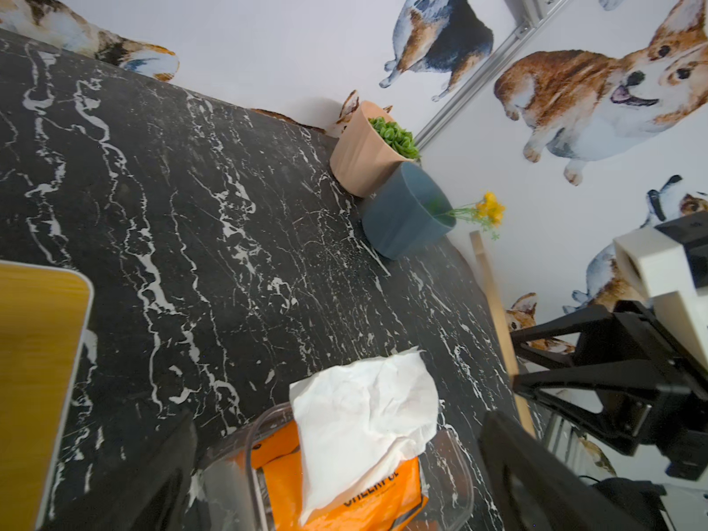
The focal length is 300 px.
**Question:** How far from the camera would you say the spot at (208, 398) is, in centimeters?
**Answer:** I'd estimate 25.0 cm.

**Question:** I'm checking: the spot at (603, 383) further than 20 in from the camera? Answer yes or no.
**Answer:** no

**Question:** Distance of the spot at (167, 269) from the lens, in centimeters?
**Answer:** I'd estimate 28.1 cm.

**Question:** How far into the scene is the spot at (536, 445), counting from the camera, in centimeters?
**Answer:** The spot at (536, 445) sits about 8.2 cm away.

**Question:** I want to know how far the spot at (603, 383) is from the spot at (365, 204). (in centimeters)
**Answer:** Close to 46.0 cm.

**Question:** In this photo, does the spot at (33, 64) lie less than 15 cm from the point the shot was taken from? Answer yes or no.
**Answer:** no

